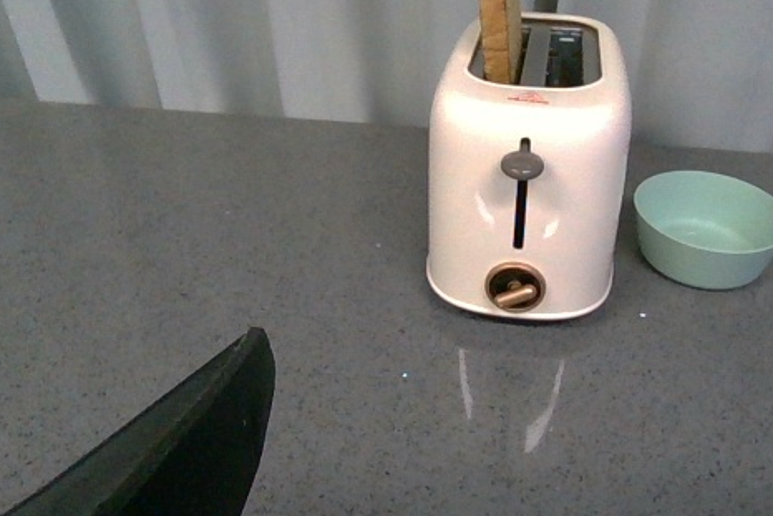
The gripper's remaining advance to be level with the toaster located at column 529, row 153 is 26.2 centimeters.
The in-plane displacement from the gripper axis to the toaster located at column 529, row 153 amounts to 2.4 centimeters right and 8.6 centimeters down.
